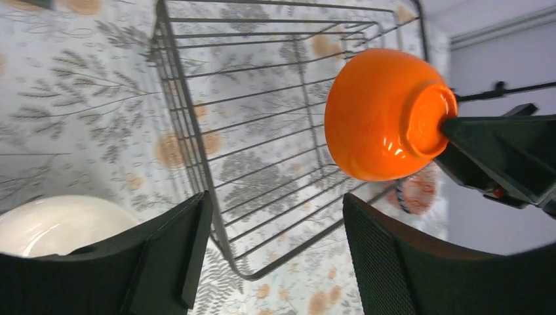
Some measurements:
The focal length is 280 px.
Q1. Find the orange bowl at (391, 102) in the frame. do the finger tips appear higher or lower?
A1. Lower

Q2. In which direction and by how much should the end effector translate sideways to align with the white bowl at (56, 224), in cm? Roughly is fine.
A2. Left by 18 centimetres

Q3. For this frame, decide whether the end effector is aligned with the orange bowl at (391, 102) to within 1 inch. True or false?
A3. False

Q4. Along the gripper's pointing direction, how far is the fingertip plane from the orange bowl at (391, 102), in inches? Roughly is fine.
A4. 3 inches

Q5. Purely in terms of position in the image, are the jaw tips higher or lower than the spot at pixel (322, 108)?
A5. Lower

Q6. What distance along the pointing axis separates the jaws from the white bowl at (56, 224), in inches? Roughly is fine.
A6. 1 inch

